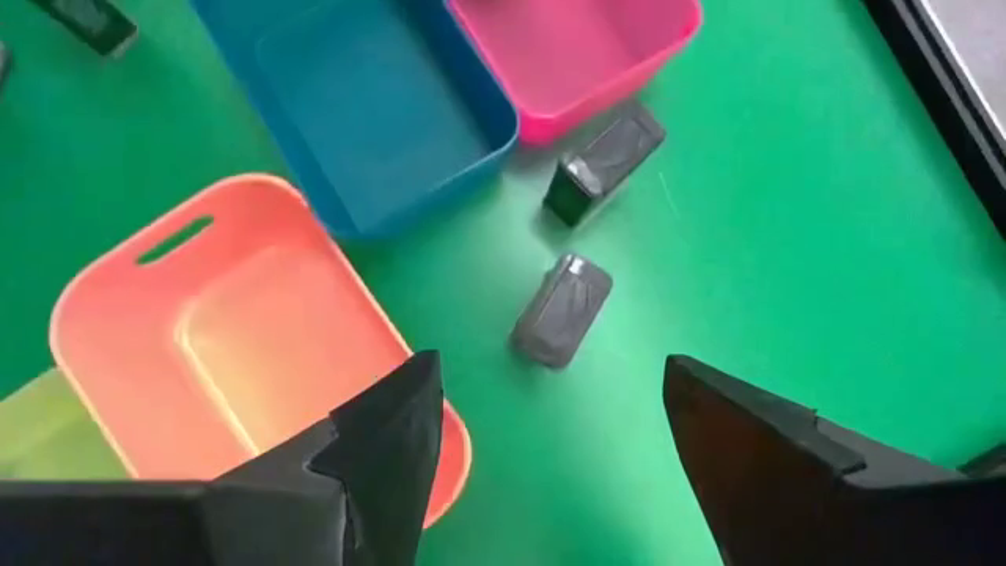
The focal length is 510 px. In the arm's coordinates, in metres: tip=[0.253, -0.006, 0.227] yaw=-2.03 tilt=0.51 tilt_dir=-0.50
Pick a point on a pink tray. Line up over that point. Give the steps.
Pink tray: at (574, 52)
Where the gripper would land: (516, 365)
Offset right in the image: about 0.040 m
Offset up in the image: about 0.221 m
Image right, in the arm's axes = (cos(yaw), sin(yaw)) = (cos(-2.03), sin(-2.03)) = (-0.443, -0.896)
Image up, in the arm's axes = (-sin(yaw), cos(yaw)) = (0.896, -0.443)
Move = offset right * image right + offset up * image up = 0.040 * (-0.443, -0.896) + 0.221 * (0.896, -0.443) = (0.180, -0.134) m
Goal = tip + move = (0.253, -0.006) + (0.180, -0.134) = (0.433, -0.140) m
Length of the move = sqrt(0.180^2 + (-0.134)^2) = 0.224 m
Lined up before moving (within 0.02 m)? 0.224 >= 0.02, so no
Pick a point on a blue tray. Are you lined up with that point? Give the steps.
Blue tray: at (389, 115)
Where the gripper would land: (516, 365)
Offset right in the image: about -0.090 m
Offset up in the image: about 0.170 m
Image right, in the arm's axes = (cos(yaw), sin(yaw)) = (cos(-2.03), sin(-2.03)) = (-0.443, -0.896)
Image up, in the arm's axes = (-sin(yaw), cos(yaw)) = (0.896, -0.443)
Move = offset right * image right + offset up * image up = -0.090 * (-0.443, -0.896) + 0.170 * (0.896, -0.443) = (0.192, 0.005) m
Goal = tip + move = (0.253, -0.006) + (0.192, 0.005) = (0.445, -0.001) m
Length of the move = sqrt(0.192^2 + 0.005^2) = 0.192 m
Lined up (within 0.02 m)? 0.192 >= 0.02, so no
